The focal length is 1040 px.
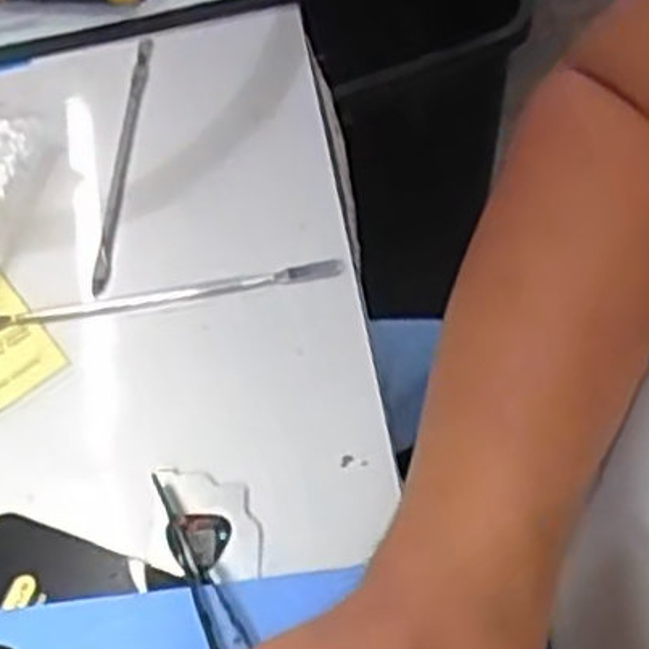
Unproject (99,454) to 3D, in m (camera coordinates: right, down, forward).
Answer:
(-0.089, 0.052, 0.410)

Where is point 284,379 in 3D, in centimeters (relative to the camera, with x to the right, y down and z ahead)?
(-1.6, 2.2, 41.6)

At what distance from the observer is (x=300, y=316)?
16.95 inches

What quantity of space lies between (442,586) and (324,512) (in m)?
0.115

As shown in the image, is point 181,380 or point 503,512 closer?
point 503,512

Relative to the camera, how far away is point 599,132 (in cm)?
38.6

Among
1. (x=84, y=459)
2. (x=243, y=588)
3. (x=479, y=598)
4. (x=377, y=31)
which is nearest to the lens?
(x=479, y=598)

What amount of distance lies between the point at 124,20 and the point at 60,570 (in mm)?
280

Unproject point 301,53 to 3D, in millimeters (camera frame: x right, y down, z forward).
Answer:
(-11, -126, 501)

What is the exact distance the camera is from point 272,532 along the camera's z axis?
0.390m

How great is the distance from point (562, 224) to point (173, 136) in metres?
0.201

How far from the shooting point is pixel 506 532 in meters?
0.297

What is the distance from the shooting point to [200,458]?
403mm

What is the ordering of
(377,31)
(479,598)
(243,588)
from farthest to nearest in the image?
(377,31) > (243,588) > (479,598)

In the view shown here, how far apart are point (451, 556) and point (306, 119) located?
0.857 ft

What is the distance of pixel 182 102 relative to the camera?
0.498 m

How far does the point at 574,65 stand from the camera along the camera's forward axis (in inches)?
15.59

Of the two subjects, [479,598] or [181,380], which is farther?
[181,380]

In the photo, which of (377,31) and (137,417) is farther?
(377,31)

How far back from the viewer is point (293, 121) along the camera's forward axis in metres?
0.492

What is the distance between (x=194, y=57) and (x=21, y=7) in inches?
3.67

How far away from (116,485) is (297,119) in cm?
19.3

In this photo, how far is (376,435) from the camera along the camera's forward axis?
40.0 centimetres
